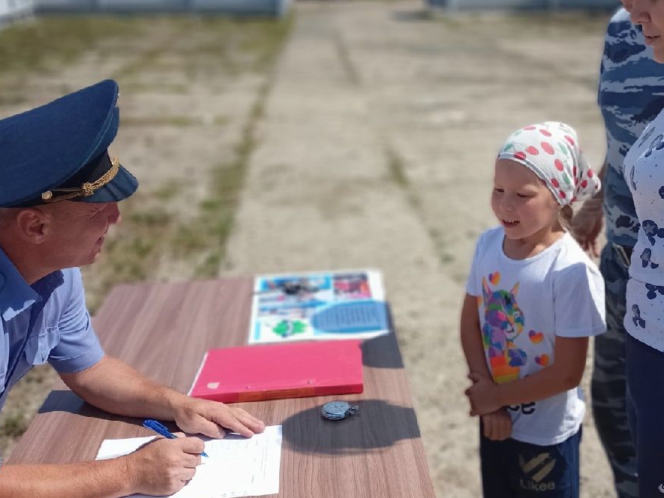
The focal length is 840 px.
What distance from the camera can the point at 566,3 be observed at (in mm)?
26199

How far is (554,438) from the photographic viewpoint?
2.13m

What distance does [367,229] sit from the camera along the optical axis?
6.24 metres

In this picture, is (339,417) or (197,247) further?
(197,247)

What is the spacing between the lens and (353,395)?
2.05m

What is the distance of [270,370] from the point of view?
7.11 feet

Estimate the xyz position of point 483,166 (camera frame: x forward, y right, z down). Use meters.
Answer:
(7.98, 1.46, -0.80)

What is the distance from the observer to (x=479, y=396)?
6.98ft

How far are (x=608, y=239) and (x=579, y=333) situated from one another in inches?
20.1

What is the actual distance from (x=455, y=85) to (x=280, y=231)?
772cm

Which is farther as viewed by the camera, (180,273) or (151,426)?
(180,273)

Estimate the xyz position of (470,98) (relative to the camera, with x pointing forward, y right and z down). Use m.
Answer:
(11.84, 1.97, -2.15)

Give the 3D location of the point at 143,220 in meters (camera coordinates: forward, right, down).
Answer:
(6.47, -1.39, -0.22)

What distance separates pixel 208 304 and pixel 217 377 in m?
0.56

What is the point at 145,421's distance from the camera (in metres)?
1.99

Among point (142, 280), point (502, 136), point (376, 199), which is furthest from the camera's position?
point (502, 136)

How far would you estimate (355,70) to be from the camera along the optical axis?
14.9m

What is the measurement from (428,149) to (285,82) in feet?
17.4

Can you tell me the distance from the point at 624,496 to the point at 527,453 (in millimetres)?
702

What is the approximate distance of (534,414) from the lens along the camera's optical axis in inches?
84.0

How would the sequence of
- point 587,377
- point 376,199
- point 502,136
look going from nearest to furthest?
point 587,377, point 376,199, point 502,136

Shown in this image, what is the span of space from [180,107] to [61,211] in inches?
387

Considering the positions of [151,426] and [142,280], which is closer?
[151,426]
